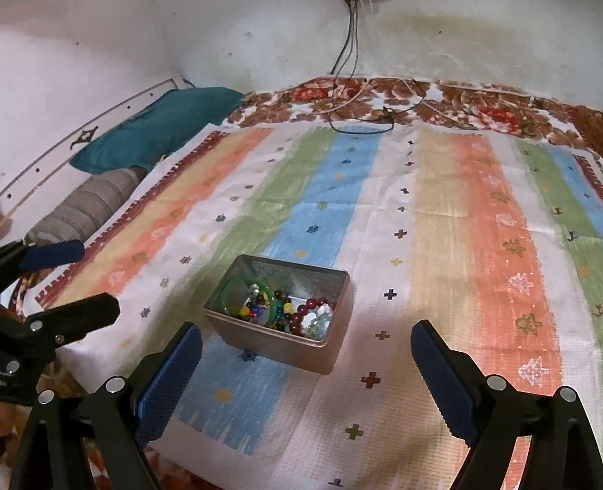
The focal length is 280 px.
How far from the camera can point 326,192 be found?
0.531 metres

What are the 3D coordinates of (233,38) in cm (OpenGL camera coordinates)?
(-30.4, 90.2, -97.0)

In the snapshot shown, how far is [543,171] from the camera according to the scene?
18.58 inches

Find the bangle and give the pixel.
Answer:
(238,280)

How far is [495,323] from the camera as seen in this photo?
26.9cm

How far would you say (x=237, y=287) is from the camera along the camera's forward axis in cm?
34.1

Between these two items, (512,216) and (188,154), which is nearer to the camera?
(512,216)

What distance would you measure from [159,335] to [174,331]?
0.076 ft

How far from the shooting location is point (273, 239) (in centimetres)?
46.1

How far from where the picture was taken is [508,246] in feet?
1.137

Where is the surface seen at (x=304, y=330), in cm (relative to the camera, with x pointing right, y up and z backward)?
(0.3, -9.7, -31.1)

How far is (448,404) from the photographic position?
74mm

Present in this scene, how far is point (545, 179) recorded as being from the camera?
45.2cm

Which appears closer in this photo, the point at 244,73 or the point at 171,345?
the point at 171,345

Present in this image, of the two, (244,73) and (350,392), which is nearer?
(350,392)

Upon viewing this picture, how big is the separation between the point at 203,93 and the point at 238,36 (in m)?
0.306

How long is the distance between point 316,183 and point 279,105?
0.585 metres

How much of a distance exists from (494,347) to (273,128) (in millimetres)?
826
